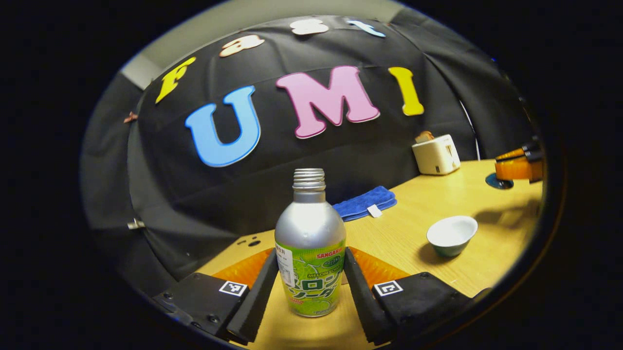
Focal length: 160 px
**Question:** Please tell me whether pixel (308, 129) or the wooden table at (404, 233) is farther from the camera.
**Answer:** pixel (308, 129)

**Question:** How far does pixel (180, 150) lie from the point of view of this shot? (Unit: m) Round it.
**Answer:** 0.49 m

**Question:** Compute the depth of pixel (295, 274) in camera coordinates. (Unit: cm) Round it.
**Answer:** 11 cm

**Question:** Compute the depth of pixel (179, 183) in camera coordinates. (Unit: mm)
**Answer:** 502 mm

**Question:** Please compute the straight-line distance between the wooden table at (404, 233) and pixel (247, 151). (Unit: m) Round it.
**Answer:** 0.56 m

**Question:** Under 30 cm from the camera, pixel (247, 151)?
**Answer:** no

